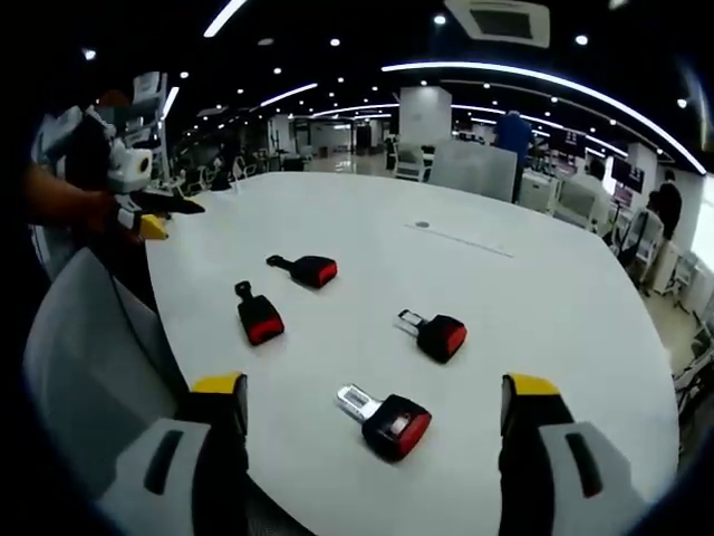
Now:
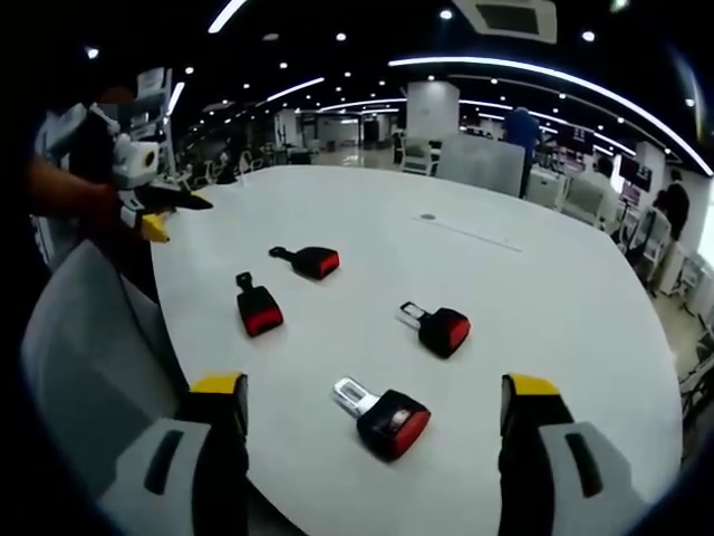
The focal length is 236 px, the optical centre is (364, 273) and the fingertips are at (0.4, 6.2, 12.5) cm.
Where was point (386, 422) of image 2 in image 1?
[389, 426]
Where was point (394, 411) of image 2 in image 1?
[397, 415]
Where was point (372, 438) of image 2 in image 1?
[376, 441]
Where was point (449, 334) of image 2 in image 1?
[446, 340]
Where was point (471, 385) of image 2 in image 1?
[469, 389]
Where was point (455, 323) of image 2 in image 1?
[452, 329]
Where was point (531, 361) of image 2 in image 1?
[526, 363]
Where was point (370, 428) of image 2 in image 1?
[375, 431]
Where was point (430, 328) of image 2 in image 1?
[427, 335]
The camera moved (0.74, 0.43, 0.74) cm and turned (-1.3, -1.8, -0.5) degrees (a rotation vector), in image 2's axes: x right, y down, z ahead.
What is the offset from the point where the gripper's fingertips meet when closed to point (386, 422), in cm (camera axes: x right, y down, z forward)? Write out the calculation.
Same point in image 1: (389, 426)
Lens distortion: too large to triangulate
Estimated depth: about 15.5 cm
Right of the camera: about 1.7 cm
Down from the camera: about 11.5 cm
Offset = (right, down, depth) - fingertips = (1.7, 11.5, 15.5) - (0.4, 6.2, 12.5) = (1.3, 5.3, 3.0) cm
Is that point where the fingertips would close? no
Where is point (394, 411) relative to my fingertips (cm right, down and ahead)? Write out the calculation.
Same point in image 1: (397, 415)
Lens distortion: too large to triangulate
Estimated depth: about 16.3 cm
Right of the camera: about 2.4 cm
Down from the camera: about 11.0 cm
Offset = (right, down, depth) - fingertips = (2.4, 11.0, 16.3) - (0.4, 6.2, 12.5) = (2.0, 4.8, 3.8) cm
Is that point where the fingertips would close? no
